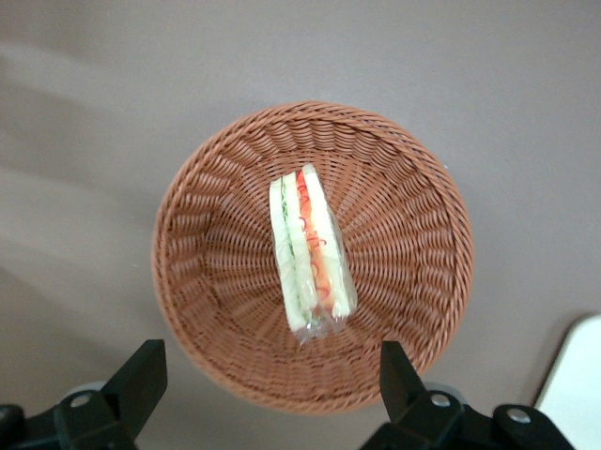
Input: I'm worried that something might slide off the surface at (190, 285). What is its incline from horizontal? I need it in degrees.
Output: 59
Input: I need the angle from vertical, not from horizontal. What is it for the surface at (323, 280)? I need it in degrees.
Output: 52
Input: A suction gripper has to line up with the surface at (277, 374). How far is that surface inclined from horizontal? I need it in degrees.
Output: 55
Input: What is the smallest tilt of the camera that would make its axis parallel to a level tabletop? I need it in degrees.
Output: 82
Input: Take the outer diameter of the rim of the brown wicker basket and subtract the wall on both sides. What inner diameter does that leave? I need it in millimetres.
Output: 275
